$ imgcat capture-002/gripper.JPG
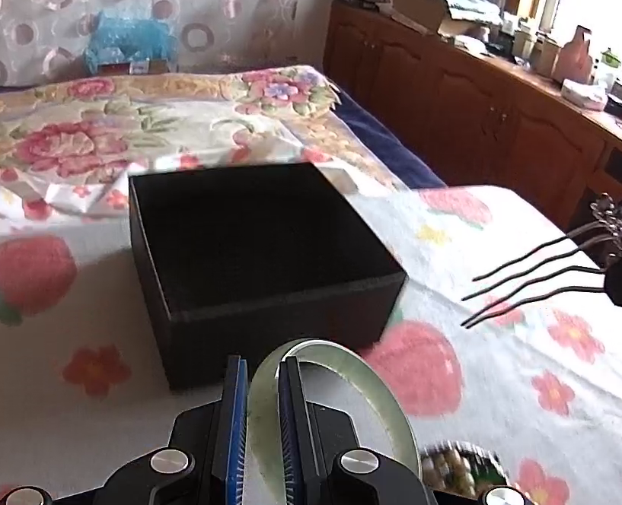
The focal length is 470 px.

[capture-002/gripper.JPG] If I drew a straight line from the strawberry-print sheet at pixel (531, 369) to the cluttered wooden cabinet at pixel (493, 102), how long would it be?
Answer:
about 140.0cm
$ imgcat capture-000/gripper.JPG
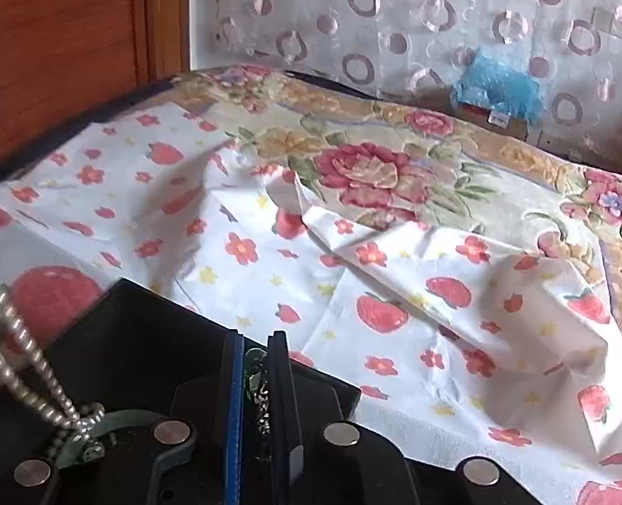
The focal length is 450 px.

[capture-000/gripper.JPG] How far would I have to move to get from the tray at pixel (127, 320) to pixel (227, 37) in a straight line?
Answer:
about 214.1cm
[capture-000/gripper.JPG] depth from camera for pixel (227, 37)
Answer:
about 201.5cm
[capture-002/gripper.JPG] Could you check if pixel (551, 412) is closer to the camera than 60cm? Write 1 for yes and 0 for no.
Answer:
1
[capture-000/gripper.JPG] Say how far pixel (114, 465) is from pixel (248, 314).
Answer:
about 50.2cm
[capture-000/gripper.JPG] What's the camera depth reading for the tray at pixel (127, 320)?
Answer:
about 20.7cm
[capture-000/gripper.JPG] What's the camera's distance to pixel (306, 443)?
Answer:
about 8.2cm
